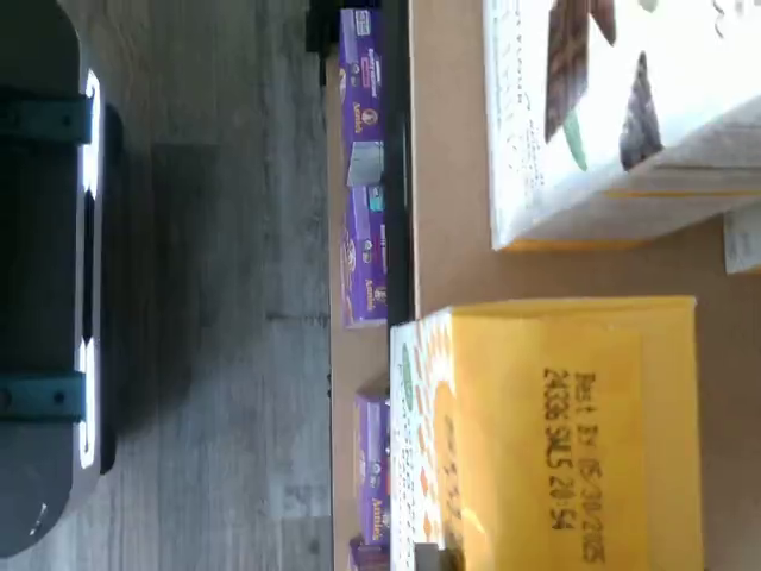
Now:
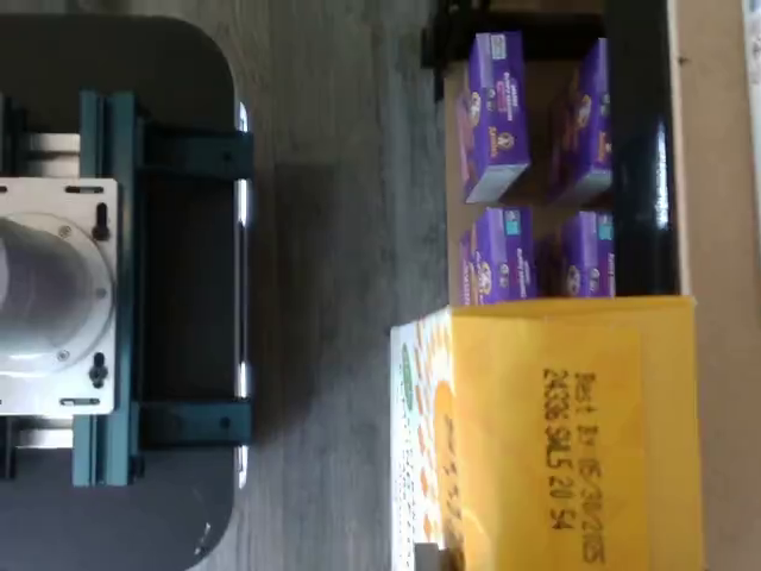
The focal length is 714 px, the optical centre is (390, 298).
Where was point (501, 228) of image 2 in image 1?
[364, 205]
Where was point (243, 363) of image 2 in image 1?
[91, 339]
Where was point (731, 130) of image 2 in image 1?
[466, 51]
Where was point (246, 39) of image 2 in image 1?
[125, 17]
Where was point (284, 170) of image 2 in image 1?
[163, 151]
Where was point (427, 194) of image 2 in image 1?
[312, 178]
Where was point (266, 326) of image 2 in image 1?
[142, 311]
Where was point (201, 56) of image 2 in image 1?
[45, 18]
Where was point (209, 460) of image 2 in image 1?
[46, 437]
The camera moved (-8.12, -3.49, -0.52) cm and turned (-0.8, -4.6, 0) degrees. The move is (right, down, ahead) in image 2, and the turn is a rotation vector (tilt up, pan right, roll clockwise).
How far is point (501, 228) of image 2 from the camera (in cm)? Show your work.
Same point in image 1: (364, 205)
Lens distortion: small
With the camera's turn undone = (364, 205) rotated by (0.8, 4.6, 0) degrees = (421, 195)
Disparity in x = 421 - 501 = -80 px
Pixels from centre = 421 - 390 = 31 px
Depth = (focal length * move right - pixels from centre * move ahead) / disparity = (714 * (-8.12) - 31 * (-0.52)) / (-80) = (-5797.68 - (-16.12)) / (-80) = -5781.56 / (-80) = 72.3 cm
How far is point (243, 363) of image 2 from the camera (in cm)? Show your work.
Same point in image 1: (91, 339)
Lens distortion: small
With the camera's turn undone = (91, 339) rotated by (0.8, 4.6, 0) degrees = (157, 328)
Disparity in x = 157 - 243 = -86 px
Pixels from centre = 157 - 390 = -233 px
Depth = (focal length * move right - pixels from centre * move ahead) / disparity = (714 * (-8.12) - (-233) * (-0.52)) / (-86) = (-5797.68 - 121.16) / (-86) = -5918.84 / (-86) = 68.8 cm
